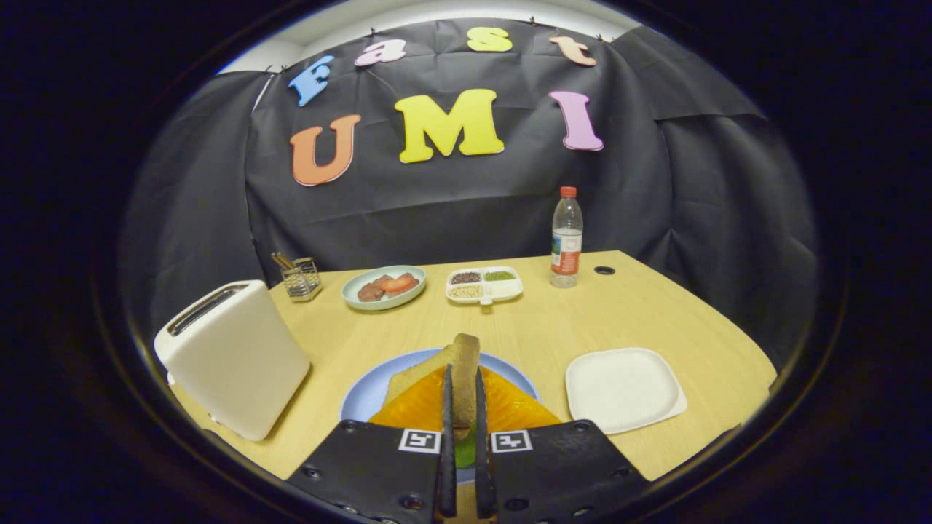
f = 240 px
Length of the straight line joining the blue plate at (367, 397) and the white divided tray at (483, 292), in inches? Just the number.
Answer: 12.6
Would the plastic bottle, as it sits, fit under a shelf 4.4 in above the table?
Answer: no
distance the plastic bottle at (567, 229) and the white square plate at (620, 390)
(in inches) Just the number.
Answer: 13.7
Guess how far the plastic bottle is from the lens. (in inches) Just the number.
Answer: 17.1
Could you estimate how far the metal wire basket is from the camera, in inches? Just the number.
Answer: 18.6
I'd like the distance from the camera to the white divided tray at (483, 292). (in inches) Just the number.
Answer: 18.6
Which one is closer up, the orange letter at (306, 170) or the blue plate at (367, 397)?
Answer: blue plate
